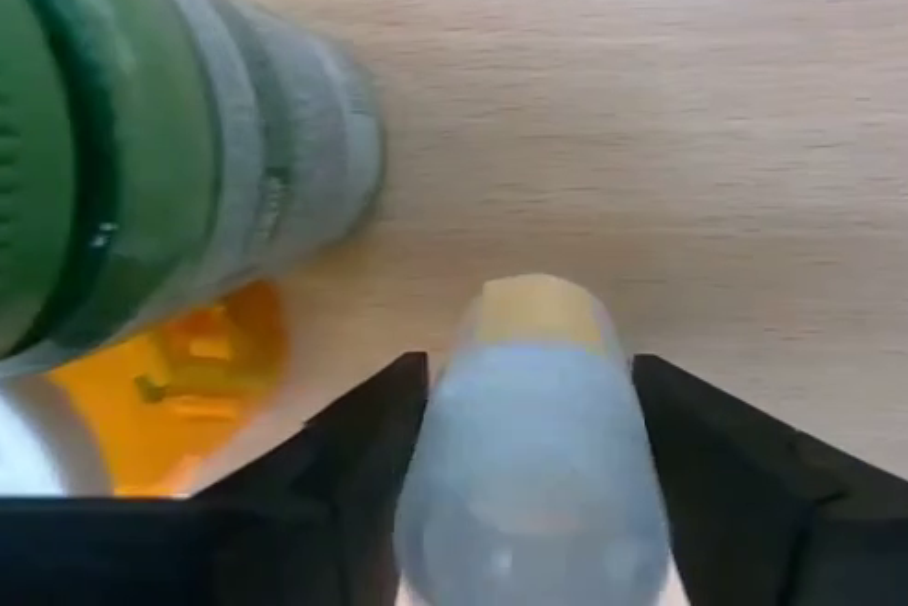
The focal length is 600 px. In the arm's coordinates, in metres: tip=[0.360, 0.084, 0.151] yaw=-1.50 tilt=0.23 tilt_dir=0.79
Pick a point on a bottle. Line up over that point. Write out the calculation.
Bottle: at (529, 525)
Spot straight below the gripper: (541, 383)
Error right in the picture: about 0.002 m
Error up in the picture: about -0.002 m
Picture right, in the arm's axes = (cos(yaw), sin(yaw)) = (cos(-1.50), sin(-1.50)) = (0.071, -0.997)
Picture up, in the arm's axes = (-sin(yaw), cos(yaw)) = (0.997, 0.071)
Move = error right * picture right + error up * picture up = 0.002 * (0.071, -0.997) + (-0.002) * (0.997, 0.071) = (-0.002, -0.002) m
New position = tip + move = (0.360, 0.084) + (-0.002, -0.002) = (0.358, 0.082) m
Length of the move = sqrt((-0.002)^2 + (-0.002)^2) = 0.003 m
Lined up before moving (within 0.02 m)? 0.003 < 0.02, so yes
